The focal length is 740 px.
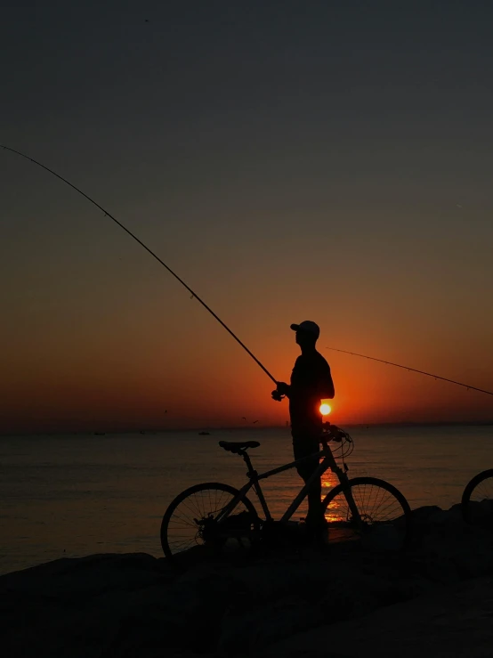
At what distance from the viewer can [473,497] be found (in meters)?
41.4

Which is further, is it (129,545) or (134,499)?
(134,499)

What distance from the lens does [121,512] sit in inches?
1389

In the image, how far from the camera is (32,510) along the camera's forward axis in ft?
124

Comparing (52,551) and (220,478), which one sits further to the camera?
(220,478)

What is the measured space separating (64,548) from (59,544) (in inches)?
40.8

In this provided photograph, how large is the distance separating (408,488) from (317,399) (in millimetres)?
38150

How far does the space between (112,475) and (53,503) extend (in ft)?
91.7

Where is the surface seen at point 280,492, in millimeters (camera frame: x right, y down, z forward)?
(2006, 9587, 43344)

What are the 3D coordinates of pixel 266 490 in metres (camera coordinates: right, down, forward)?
(1.25, 10.05, 46.19)

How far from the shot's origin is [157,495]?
44.8m

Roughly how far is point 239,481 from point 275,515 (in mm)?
25893

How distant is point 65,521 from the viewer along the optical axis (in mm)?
32562

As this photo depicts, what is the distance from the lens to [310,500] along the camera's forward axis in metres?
7.81

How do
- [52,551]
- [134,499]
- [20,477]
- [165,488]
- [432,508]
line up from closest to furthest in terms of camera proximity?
[432,508]
[52,551]
[134,499]
[165,488]
[20,477]

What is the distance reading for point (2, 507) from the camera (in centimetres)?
4016

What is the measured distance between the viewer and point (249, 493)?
45.1m

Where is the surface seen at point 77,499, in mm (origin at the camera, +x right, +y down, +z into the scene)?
(-9980, 10059, 43812)

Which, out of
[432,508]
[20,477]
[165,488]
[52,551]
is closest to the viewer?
[432,508]

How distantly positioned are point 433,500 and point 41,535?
18.8m

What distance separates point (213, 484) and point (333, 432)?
1.38 m

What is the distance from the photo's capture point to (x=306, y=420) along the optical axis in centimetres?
812

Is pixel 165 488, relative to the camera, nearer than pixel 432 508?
No
